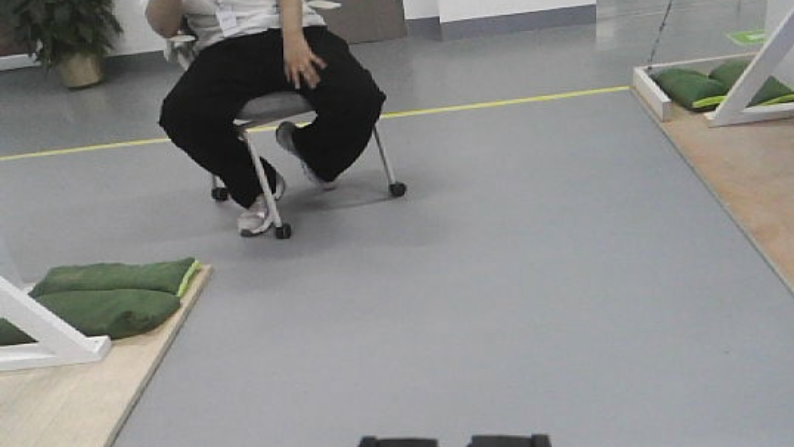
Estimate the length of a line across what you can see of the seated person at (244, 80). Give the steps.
Actual size ≈ 57.7 cm
Edge pixels: (168, 137), (324, 21)
Apparent size = √((324 - 168)² + (137 - 21)²) = 194 px
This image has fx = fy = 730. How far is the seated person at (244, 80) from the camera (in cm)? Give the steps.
Depth = focal length · actual size / apparent size = 730 · 57.7 / 194 = 217.1 cm
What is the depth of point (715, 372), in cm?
153.1
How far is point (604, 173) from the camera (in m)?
2.501
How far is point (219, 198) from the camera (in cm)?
271.2
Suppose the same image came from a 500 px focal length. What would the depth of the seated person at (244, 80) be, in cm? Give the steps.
Depth = focal length · actual size / apparent size = 500 · 57.7 / 194 = 148.7 cm
